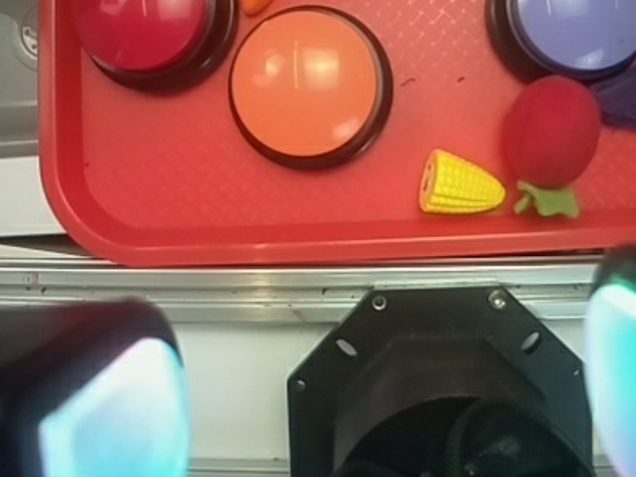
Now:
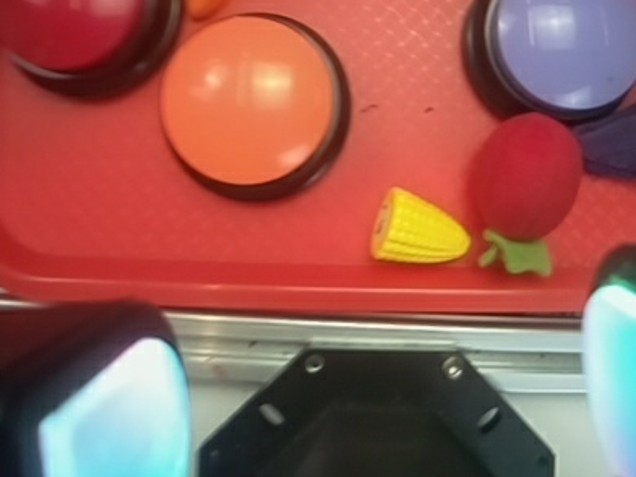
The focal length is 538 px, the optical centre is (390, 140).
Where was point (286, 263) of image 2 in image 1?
[346, 222]
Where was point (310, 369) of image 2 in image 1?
[376, 307]
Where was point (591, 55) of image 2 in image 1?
[602, 20]
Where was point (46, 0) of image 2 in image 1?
[121, 10]
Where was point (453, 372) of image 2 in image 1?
[498, 303]
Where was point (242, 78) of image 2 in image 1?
[296, 65]
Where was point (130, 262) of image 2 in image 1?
[213, 229]
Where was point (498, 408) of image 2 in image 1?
[539, 332]
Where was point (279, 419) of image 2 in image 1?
[353, 351]
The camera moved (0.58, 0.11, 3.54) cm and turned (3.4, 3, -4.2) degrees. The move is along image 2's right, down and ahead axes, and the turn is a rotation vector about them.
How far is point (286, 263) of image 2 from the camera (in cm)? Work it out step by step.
In image 1: (346, 222)
Lens distortion: small
Without the rotation = (346, 222) rotated by (-3.4, -3, 4.2) degrees = (310, 251)
Parallax in x = 310 - 286 = 24 px
Pixels from centre = 310 - 390 = -80 px
Depth = (focal length * move right - pixels from centre * move ahead) / parallax = (538 * 0.58 - (-80) * 3.54) / 24 = (312.04 - (-283.2)) / 24 = 595.24 / 24 = 24.8 cm
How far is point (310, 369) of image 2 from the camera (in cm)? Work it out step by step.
In image 1: (376, 307)
Lens distortion: small
Without the rotation = (376, 307) rotated by (-3.4, -3, 4.2) degrees = (333, 341)
Parallax in y = 341 - 369 = -28 px
Pixels from centre = 341 - 140 = 201 px
Depth = (focal length * move down - pixels from centre * move ahead) / parallax = (538 * 0.11 - 201 * 3.54) / (-28) = (59.18 - 711.54) / (-28) = -652.36 / (-28) = 23.3 cm
